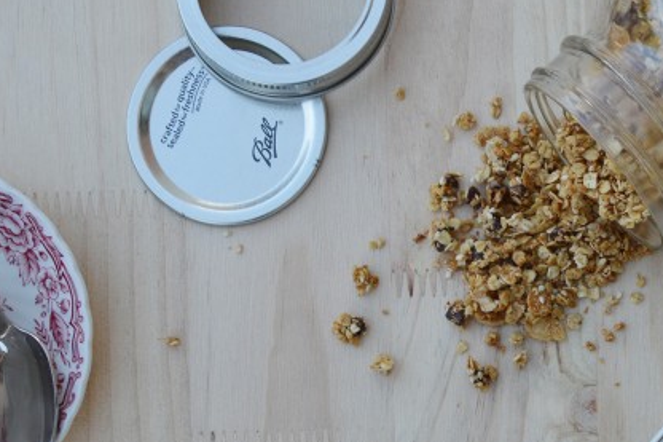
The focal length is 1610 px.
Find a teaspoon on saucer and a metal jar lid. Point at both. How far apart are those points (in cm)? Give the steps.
Teaspoon on saucer: pixel (7, 342), depth ≈ 54.5 cm
Metal jar lid: pixel (222, 133), depth ≈ 57.7 cm
Offset in the image plane ≈ 10.2 cm
Depth offset = 57.7 - 54.5 = 3.2 cm
Total distance = √(offset in the image plane² + depth offset²) = √(10.2² + 3.2²) = 10.7 cm
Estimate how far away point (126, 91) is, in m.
0.58
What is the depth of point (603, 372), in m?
0.57
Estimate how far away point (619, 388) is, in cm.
57.5
